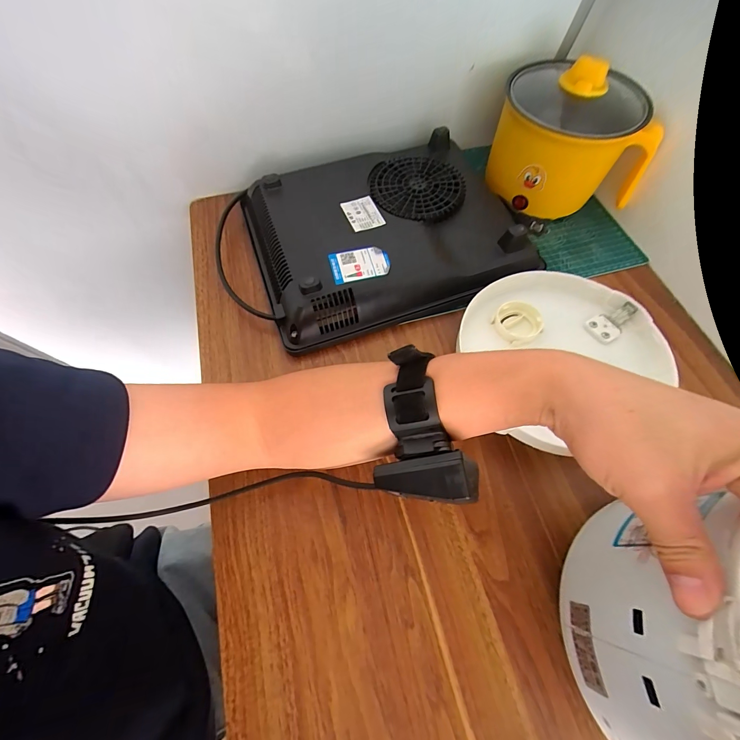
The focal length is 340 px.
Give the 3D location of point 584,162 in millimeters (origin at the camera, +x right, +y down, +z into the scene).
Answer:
(264, -256, 424)

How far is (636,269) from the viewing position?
0.476 metres

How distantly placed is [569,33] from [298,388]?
611mm

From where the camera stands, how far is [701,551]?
0.159 m

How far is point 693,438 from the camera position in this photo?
157 mm

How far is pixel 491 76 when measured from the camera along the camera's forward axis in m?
0.538

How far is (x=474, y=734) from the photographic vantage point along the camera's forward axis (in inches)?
10.31

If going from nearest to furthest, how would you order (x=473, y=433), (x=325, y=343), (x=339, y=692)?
(x=473, y=433), (x=339, y=692), (x=325, y=343)

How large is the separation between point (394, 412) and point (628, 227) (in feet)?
1.852

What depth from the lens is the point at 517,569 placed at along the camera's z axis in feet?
1.022

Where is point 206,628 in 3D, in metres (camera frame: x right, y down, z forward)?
(-0.167, 0.265, 0.353)

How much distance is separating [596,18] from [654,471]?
61.1 cm

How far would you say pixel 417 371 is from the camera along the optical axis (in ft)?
0.784

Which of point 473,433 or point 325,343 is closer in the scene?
point 473,433

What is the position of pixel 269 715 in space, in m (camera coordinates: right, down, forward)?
(-0.077, 0.263, 0.262)

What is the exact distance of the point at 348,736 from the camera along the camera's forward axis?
0.257 metres

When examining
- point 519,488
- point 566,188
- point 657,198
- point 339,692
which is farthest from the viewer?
point 657,198

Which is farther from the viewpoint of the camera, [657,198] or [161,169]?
[657,198]

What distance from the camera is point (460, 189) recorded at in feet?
1.468

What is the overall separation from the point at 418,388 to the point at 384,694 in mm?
246

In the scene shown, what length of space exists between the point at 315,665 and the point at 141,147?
22.65 inches

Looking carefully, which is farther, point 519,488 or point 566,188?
point 566,188

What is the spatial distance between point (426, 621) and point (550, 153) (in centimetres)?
52.3
